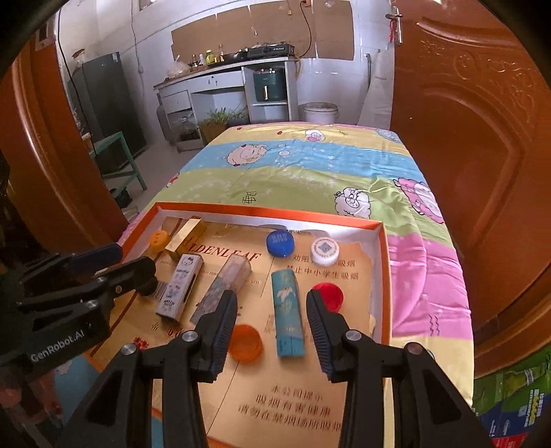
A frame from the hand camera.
Does the blue cap @ 280,241 stretch wider than 6 centimetres?
Answer: No
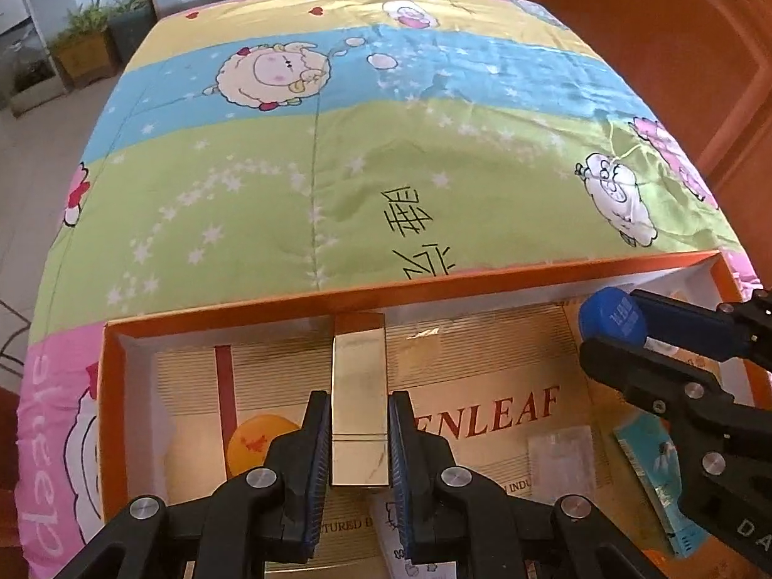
Does the gold bar @ 360,452 stretch wider than 3 centimetres?
Answer: No
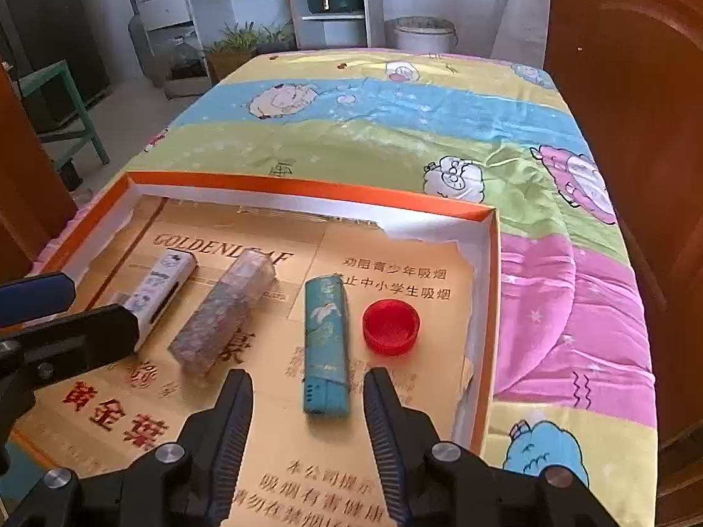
Does the red cap @ 389,322 stretch wider than 7 centimetres?
Answer: No
